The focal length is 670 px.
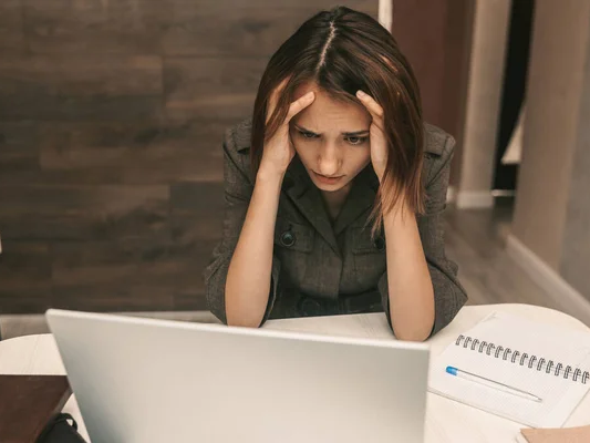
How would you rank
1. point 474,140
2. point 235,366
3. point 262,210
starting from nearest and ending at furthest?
point 235,366 < point 262,210 < point 474,140

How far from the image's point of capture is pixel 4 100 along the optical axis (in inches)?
98.1

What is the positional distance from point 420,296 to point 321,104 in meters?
0.38

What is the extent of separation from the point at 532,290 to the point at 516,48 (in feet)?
5.91

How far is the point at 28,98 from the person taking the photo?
2.49 meters

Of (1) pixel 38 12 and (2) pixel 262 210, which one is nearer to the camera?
(2) pixel 262 210

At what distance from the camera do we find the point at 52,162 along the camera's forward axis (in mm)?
2578

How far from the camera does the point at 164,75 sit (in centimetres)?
249

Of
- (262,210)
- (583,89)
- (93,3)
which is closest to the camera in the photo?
(262,210)

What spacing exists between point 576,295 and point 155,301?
5.97 feet

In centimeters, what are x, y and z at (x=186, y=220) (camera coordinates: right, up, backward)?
(-43, 0, -267)

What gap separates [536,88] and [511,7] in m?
0.99

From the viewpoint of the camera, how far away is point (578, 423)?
961 millimetres

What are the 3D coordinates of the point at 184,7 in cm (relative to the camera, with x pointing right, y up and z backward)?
(-40, 77, -242)

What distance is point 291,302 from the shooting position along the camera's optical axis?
147 cm

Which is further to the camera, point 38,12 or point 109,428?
point 38,12

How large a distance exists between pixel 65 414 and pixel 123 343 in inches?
11.4

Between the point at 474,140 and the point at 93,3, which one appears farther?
the point at 474,140

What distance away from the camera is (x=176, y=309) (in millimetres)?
2774

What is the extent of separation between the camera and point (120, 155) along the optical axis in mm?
2581

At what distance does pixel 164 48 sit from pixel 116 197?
607 millimetres

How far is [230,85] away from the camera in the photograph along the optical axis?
2.51 meters

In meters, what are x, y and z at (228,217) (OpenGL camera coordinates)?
(-0.14, 0.01, -1.39)
